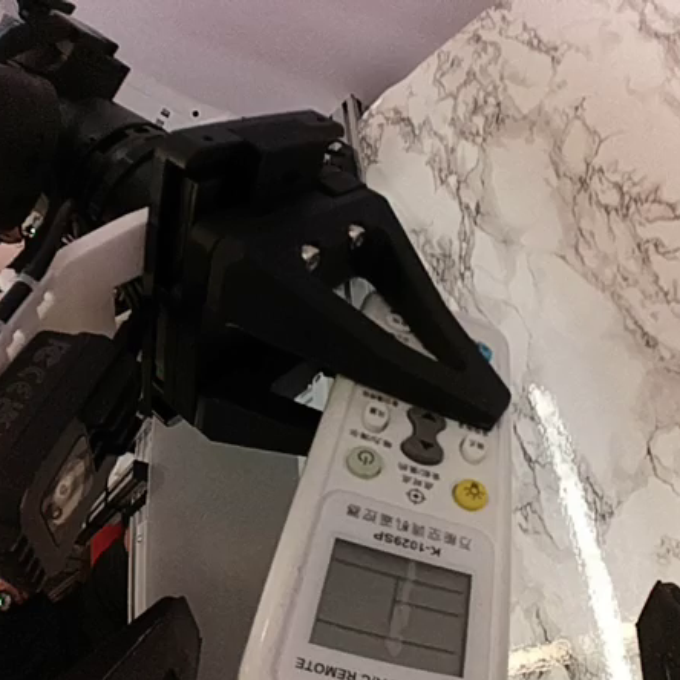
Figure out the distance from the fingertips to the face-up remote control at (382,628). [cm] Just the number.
1.5
